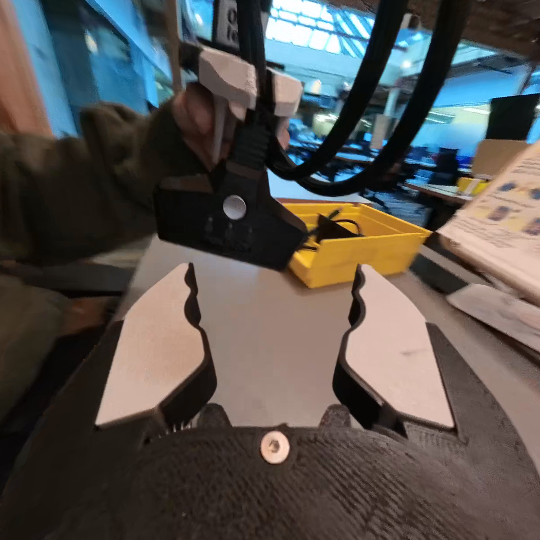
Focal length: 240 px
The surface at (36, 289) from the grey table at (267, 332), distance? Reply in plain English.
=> Roughly 30.0 centimeters.
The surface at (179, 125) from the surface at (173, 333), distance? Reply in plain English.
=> Roughly 21.1 centimeters.
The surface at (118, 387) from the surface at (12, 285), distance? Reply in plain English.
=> Roughly 33.0 centimeters.
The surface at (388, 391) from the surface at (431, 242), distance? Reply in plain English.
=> Roughly 275.1 centimeters.
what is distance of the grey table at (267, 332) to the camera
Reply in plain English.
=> Approximately 34.2 centimeters.
